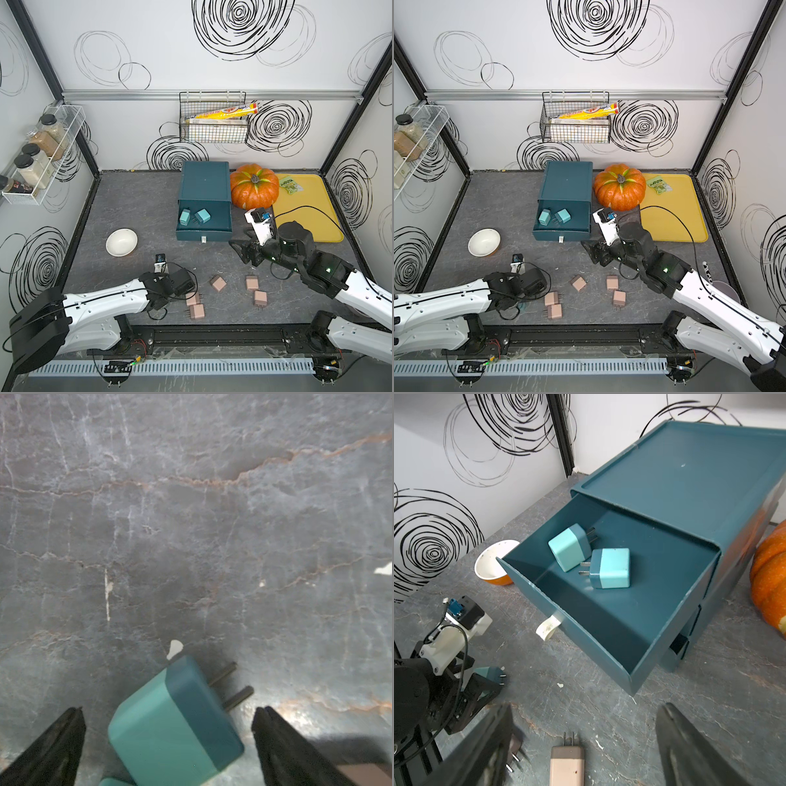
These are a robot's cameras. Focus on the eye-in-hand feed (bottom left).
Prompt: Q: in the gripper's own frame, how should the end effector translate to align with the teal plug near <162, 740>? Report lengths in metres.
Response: left: 0.002, down: 0.005

